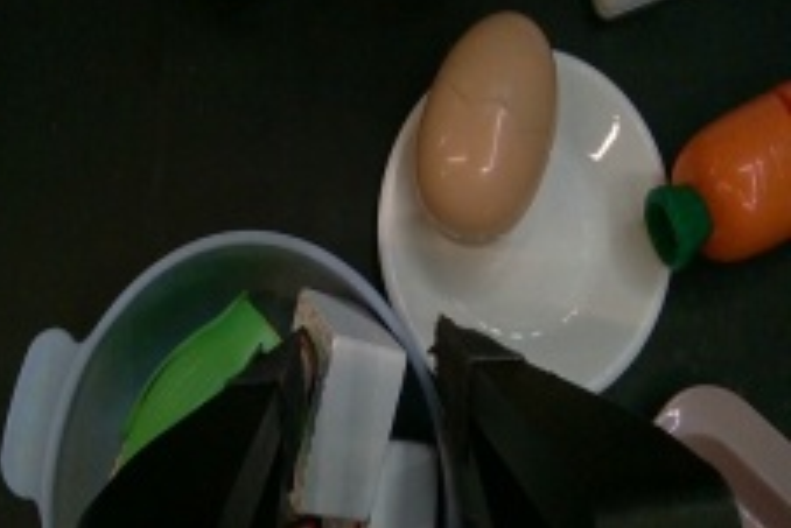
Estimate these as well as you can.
Would shifting the carrot a little to the right in the picture bring it closer to the egg at <484, 127> there?
A: no
B: yes
=> A: no
If the hand sits mid-frame, which side of it, right or left, has more room to spare because of the carrot?
A: left
B: right
=> A: left
With the least rotation, the arm should get the white plate at <593, 316> off the edge of the image. Should the camera yaw left or right?
A: left
B: right
=> A: left
